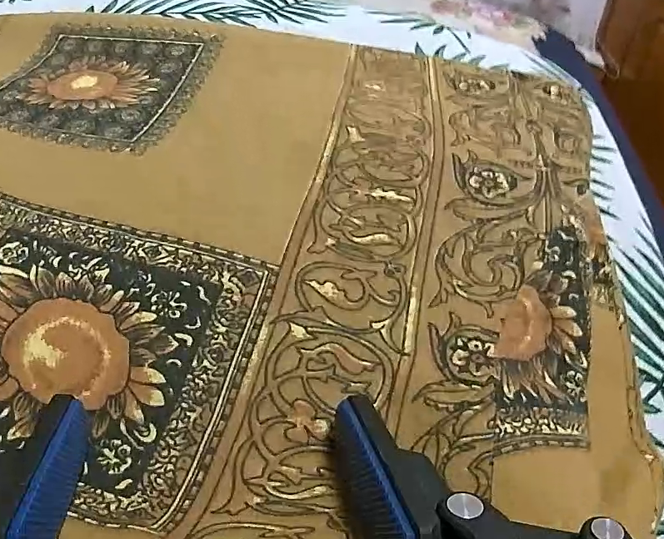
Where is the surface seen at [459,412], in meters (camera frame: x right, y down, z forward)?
(0.036, 0.038, 0.134)

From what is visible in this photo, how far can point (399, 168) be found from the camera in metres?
0.195

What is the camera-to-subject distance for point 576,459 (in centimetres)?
13.2

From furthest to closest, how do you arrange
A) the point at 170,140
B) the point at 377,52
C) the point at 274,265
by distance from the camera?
the point at 377,52 → the point at 170,140 → the point at 274,265

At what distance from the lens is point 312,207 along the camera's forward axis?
6.86 inches

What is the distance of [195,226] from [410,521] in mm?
113

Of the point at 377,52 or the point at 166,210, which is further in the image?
the point at 377,52

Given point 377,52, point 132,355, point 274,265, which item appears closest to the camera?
point 132,355

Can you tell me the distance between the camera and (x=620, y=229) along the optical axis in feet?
0.738

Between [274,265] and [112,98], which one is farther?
[112,98]

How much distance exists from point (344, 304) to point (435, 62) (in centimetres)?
16.5

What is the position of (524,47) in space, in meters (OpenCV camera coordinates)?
(0.501, -0.534, 1.139)

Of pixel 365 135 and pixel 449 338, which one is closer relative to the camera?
pixel 449 338

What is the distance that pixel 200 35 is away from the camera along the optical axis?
0.788 ft

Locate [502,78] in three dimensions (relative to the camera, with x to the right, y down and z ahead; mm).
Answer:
(94, -98, 249)

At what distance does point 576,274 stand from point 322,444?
0.118 m

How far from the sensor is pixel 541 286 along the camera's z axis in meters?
0.170

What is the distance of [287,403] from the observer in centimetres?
12.8

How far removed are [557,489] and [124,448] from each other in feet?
0.376

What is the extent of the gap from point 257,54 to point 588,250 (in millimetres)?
173

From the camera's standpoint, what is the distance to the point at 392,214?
179 mm

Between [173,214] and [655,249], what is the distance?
0.746 feet

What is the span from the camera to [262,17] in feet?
0.915
